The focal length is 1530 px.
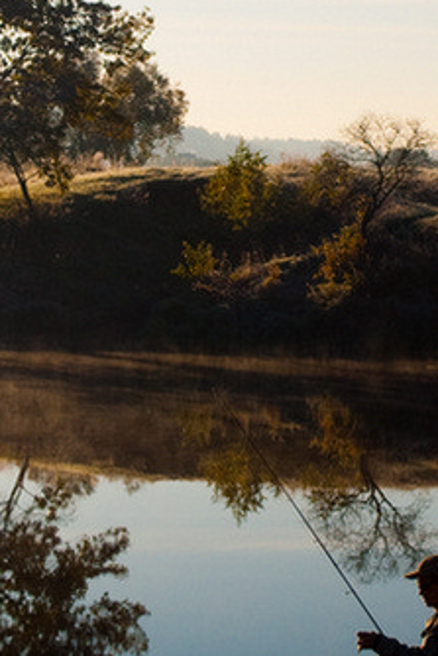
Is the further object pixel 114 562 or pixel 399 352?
pixel 399 352

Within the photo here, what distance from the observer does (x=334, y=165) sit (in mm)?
45406

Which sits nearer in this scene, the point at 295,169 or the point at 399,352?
the point at 399,352

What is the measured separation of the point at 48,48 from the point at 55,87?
47.3 inches

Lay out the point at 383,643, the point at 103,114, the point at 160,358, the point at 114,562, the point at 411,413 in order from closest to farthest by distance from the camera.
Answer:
1. the point at 383,643
2. the point at 114,562
3. the point at 411,413
4. the point at 160,358
5. the point at 103,114

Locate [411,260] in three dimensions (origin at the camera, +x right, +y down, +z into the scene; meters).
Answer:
(5.27, -1.86, 41.70)

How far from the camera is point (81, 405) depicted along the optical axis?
1101 inches

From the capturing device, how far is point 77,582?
14680mm

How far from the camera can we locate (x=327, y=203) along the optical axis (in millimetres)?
46018

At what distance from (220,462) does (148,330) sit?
20309mm

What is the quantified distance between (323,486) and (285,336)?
21.2 metres

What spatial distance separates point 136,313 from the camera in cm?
4360

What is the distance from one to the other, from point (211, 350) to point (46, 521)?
2256 cm

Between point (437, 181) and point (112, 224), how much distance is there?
10.3 m

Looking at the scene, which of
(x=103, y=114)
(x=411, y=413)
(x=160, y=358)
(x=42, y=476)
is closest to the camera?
(x=42, y=476)

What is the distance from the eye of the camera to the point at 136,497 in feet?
64.6

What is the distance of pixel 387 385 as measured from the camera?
1279 inches

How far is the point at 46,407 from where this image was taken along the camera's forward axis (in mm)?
27695

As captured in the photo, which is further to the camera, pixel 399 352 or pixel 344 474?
pixel 399 352

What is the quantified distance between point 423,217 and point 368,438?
20482 mm

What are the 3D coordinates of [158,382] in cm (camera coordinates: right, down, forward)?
(-128, 113, 3236)

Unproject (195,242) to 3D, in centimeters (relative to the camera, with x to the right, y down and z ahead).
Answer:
(-72, -263, 4693)

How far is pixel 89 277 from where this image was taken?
150 feet
